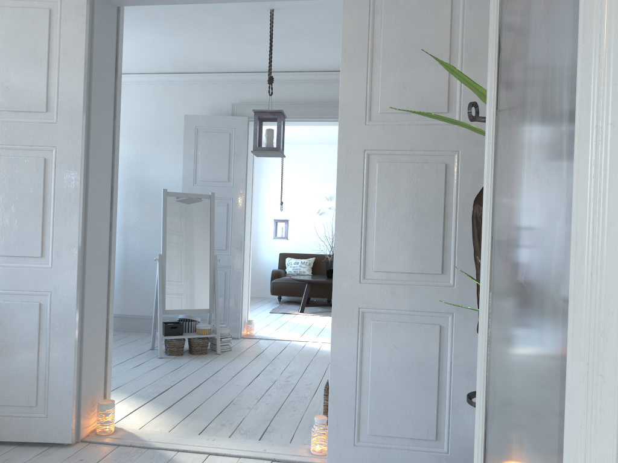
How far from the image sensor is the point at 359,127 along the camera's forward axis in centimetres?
243

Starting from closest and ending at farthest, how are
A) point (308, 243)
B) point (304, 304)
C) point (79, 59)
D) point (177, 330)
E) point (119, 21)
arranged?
point (79, 59) < point (119, 21) < point (177, 330) < point (304, 304) < point (308, 243)

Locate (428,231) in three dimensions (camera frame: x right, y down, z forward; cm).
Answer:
(53, -4, 238)

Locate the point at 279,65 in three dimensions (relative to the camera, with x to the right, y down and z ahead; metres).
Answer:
(-0.30, -1.76, 5.36)

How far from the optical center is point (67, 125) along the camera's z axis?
2.64 m

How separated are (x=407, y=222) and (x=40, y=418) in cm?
203

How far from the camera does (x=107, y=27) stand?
2841 mm

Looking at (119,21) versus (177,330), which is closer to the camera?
(119,21)

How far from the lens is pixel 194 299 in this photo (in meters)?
4.93

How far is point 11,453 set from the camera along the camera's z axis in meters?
2.56

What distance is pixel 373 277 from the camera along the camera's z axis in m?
2.43

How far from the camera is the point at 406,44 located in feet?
7.87

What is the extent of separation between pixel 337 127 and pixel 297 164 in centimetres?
166

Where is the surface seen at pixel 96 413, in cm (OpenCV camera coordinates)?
(-114, 92, 287)

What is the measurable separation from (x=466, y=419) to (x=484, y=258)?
1.74 m

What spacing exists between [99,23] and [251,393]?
246cm

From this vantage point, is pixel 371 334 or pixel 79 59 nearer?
pixel 371 334

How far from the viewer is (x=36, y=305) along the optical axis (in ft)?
8.67

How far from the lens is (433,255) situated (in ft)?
7.80

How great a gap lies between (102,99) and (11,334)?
50.4 inches

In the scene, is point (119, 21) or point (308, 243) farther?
point (308, 243)

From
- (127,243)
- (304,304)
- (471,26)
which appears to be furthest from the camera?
(304,304)

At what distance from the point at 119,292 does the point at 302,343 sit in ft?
6.95
